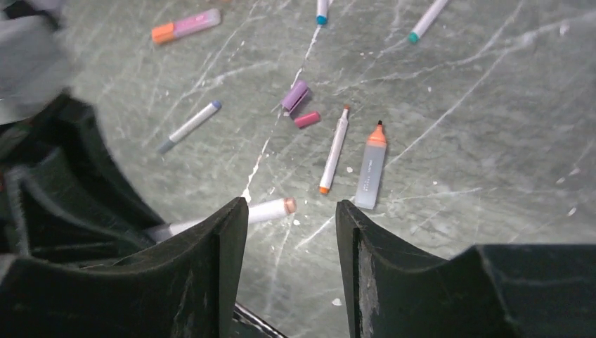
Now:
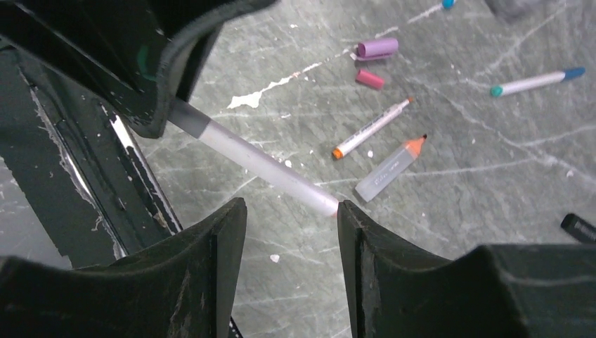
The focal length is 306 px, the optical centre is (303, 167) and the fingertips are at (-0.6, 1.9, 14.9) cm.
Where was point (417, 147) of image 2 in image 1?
[378, 136]
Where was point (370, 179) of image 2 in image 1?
[360, 190]
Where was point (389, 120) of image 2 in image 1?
[341, 134]
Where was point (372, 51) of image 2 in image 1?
[290, 102]
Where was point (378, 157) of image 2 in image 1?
[357, 167]
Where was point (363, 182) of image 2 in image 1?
[357, 195]
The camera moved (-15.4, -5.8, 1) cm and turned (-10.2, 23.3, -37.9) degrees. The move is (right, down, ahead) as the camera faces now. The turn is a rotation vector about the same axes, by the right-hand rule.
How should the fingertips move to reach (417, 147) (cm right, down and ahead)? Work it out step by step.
Same point in image 1: (378, 136)
Lens distortion: small
Without the rotation = (378, 136) rotated by (10.2, -23.3, 37.9) degrees = (282, 97)
Disparity in x = 282 − 417 = -135 px
Pixels from centre = 282 − 303 = -21 px
Depth = (focal length × move right − pixels from centre × move ahead) ÷ disparity = (306 × (-15.4) − (-21) × 1) ÷ (-135) = (-4712.4 − (-21)) ÷ (-135) = -4691.4 ÷ (-135) = 34.8 cm
Right of the camera = (x − centre x) × depth ÷ focal length = (417 − 303) × 34.8 ÷ 306 = 13.0 cm
Down from the camera = (y − centre y) × depth ÷ focal length = (147 − 167) × 34.8 ÷ 306 = -2.3 cm
From the fingertips = (right, down, depth) − fingertips = (13.0, -2.3, 34.8) − (-0.6, 1.9, 14.9) = (13.6, -4.2, 19.9) cm
Would closing now pinch that exact spot? no
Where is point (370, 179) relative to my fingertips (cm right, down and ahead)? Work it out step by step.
Same point in image 1: (360, 190)
Lens distortion: small
Without the rotation = (360, 190) rotated by (10.2, -23.3, 37.9) degrees = (234, 128)
Disparity in x = 234 − 370 = -136 px
Pixels from centre = 234 − 303 = -69 px
Depth = (focal length × move right − pixels from centre × move ahead) ÷ disparity = (306 × (-15.4) − (-69) × 1) ÷ (-136) = (-4712.4 − (-69)) ÷ (-136) = -4643.4 ÷ (-136) = 34.1 cm
Right of the camera = (x − centre x) × depth ÷ focal length = (370 − 303) × 34.1 ÷ 306 = 7.5 cm
Down from the camera = (y − centre y) × depth ÷ focal length = (179 − 167) × 34.1 ÷ 306 = 1.3 cm
From the fingertips = (right, down, depth) − fingertips = (7.5, 1.3, 34.1) − (-0.6, 1.9, 14.9) = (8.1, -0.6, 19.2) cm
Would closing now pinch that exact spot? no
